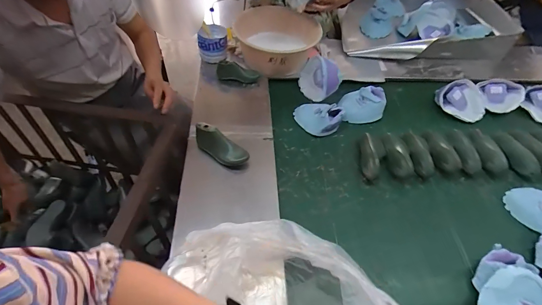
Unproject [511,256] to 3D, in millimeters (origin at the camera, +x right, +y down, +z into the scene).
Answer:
(536, 231, 677)

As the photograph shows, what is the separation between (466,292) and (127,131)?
104.1cm

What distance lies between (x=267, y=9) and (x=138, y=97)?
592mm

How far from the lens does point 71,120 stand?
0.98 metres

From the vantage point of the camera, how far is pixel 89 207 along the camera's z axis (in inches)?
42.36

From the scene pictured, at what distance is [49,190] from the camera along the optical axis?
100.6 centimetres

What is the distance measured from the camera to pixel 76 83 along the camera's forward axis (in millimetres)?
870

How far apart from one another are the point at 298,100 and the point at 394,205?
48.7 cm

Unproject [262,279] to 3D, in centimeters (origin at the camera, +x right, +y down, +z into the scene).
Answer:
(-1.8, 26.8, 64.0)

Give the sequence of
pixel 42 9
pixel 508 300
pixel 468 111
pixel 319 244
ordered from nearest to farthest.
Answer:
pixel 319 244 → pixel 508 300 → pixel 42 9 → pixel 468 111

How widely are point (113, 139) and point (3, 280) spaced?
0.90 m

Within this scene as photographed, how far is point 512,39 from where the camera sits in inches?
46.44

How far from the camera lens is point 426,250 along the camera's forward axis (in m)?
0.73

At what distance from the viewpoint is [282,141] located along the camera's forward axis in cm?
92.8

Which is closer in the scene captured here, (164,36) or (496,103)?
(496,103)

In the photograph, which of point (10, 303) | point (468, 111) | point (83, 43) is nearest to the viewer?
point (10, 303)

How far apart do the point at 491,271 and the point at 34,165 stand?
1445 mm

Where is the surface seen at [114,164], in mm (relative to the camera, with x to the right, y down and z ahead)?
(-570, 45, 1109)

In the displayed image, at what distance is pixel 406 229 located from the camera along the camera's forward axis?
0.76m

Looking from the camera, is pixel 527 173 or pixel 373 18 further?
pixel 373 18

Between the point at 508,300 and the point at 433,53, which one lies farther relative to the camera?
the point at 433,53

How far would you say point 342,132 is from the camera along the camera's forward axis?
95.6 cm

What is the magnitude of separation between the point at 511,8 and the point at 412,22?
0.45 m
